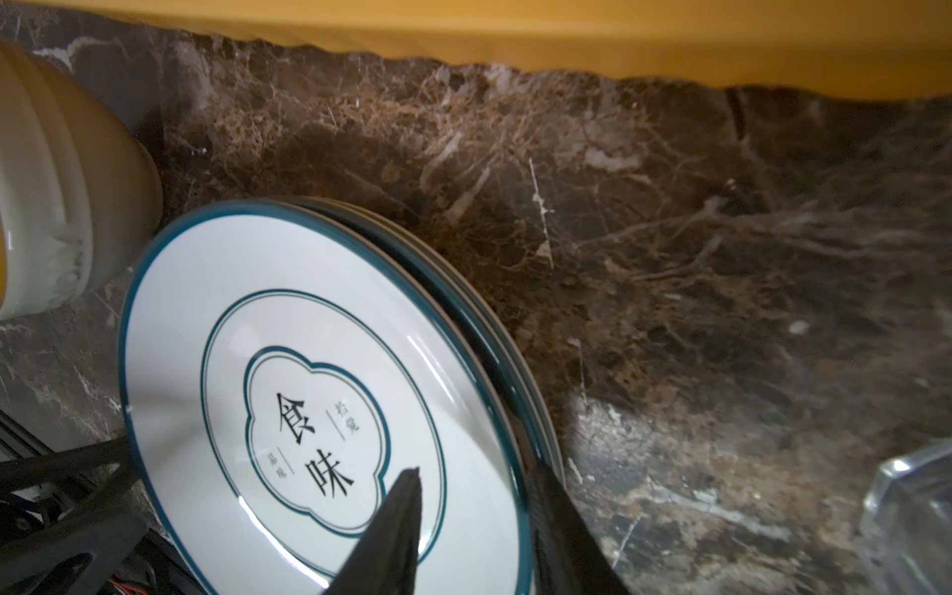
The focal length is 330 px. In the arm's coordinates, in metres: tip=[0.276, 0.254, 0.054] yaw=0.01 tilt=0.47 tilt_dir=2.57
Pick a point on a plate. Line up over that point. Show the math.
Plate: pixel (302, 379)
Where the gripper would land: (482, 467)
Offset right in the image ≈ -0.084 m
Offset up in the image ≈ 0.008 m
Image right, in the arm's axes = (cos(yaw), sin(yaw)) = (cos(0.01), sin(0.01)) = (1.000, 0.010)
Image up, in the arm's axes = (-sin(yaw), cos(yaw)) = (-0.010, 1.000)
Move = offset right * image right + offset up * image up = -0.084 * (1.000, 0.010) + 0.008 * (-0.010, 1.000) = (-0.084, 0.007) m
Goal = tip + move = (0.276, 0.254) + (-0.084, 0.007) = (0.192, 0.261) m
Distance to move = sqrt((-0.084)^2 + 0.007^2) = 0.084 m
Lined up to begin with (within 0.02 m)? 0.084 >= 0.02, so no
